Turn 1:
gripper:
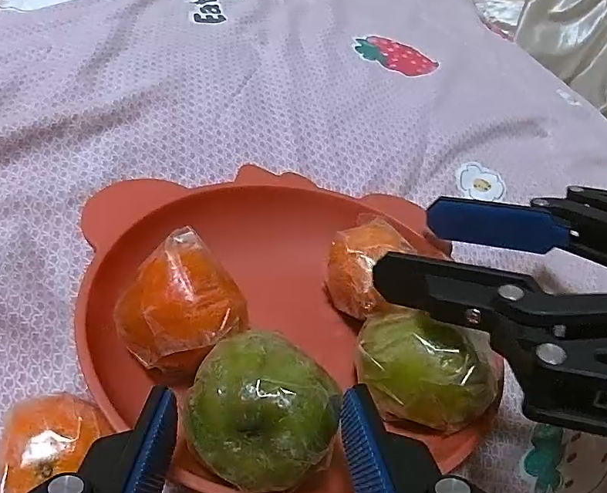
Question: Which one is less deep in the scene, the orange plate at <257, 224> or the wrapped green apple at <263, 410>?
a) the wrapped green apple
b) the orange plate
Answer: a

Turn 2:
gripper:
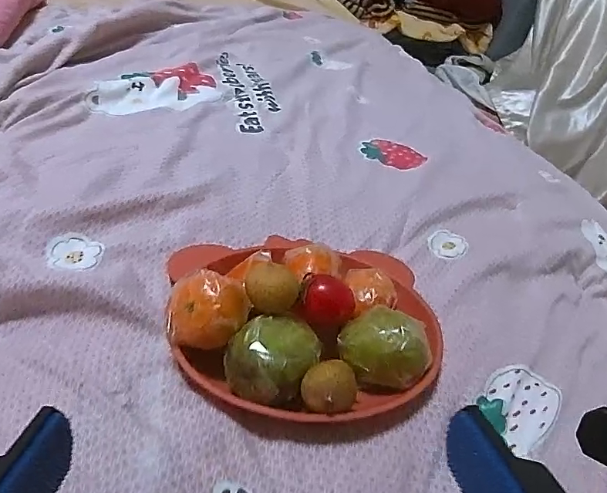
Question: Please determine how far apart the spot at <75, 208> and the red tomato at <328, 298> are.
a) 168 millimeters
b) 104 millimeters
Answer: a

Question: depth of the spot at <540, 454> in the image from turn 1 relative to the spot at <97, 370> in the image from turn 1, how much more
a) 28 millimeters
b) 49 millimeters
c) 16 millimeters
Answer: b

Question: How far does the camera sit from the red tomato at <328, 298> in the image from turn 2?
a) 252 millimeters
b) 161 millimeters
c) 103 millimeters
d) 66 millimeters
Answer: a

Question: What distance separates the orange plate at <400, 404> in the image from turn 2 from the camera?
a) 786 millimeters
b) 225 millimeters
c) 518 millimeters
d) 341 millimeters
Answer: b

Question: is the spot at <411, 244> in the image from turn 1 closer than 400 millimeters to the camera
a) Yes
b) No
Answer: a

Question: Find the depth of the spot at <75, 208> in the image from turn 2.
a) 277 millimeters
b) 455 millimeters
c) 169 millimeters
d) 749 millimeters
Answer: a

